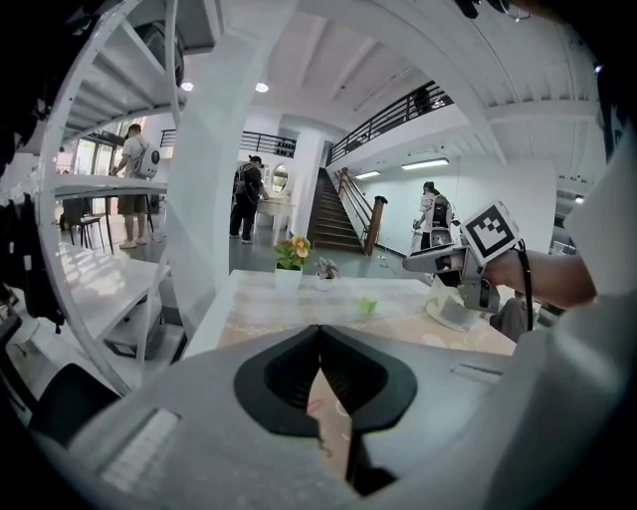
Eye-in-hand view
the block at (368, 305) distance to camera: 352mm
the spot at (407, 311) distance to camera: 372mm
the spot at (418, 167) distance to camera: 2987mm
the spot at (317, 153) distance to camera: 2302mm
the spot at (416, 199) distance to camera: 3113mm
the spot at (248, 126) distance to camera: 4268mm
